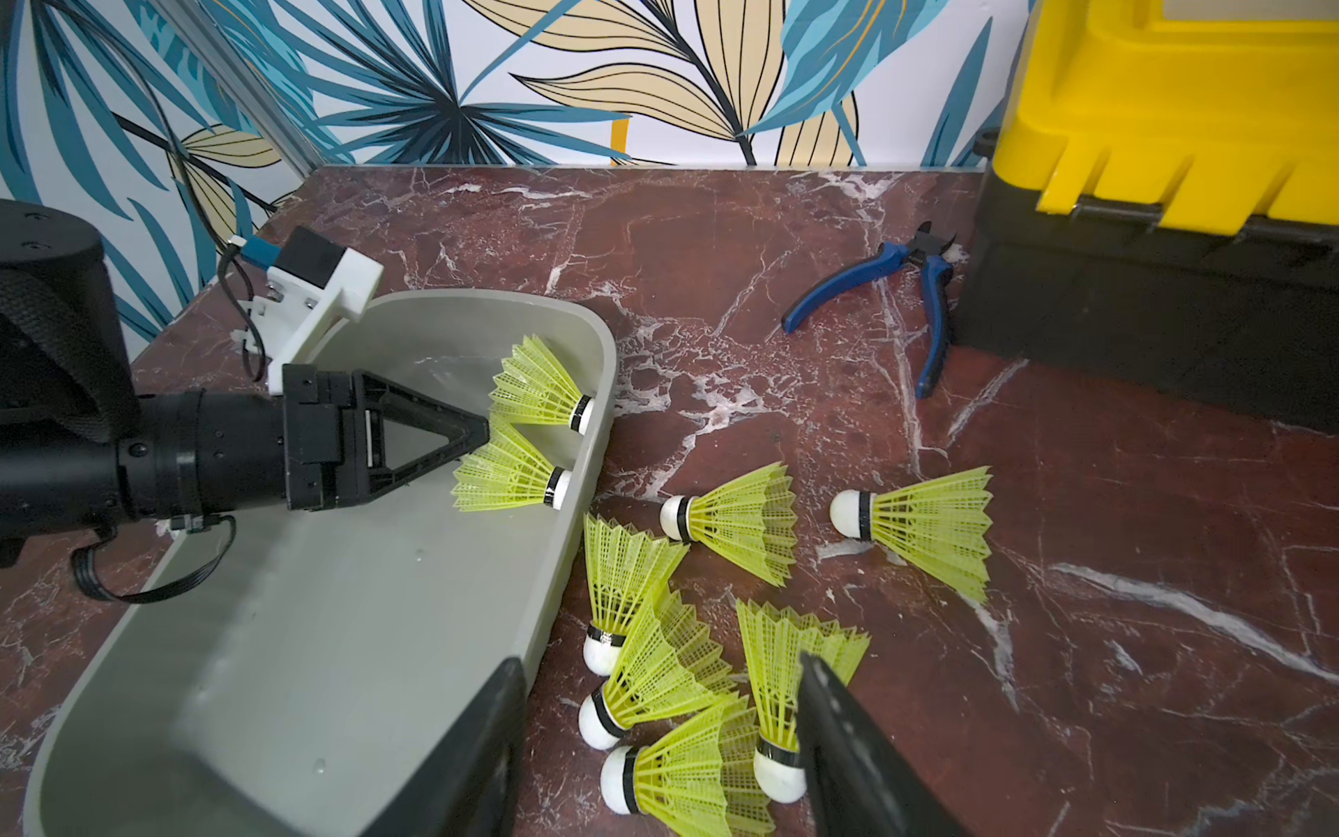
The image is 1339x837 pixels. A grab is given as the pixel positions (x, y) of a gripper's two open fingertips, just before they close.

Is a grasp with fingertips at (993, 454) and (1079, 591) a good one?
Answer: No

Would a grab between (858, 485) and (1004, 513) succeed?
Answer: Yes

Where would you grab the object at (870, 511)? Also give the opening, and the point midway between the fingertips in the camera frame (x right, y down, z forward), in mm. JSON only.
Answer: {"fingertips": [[917, 471], [981, 610]], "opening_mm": 71, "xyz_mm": [152, 60, 247]}

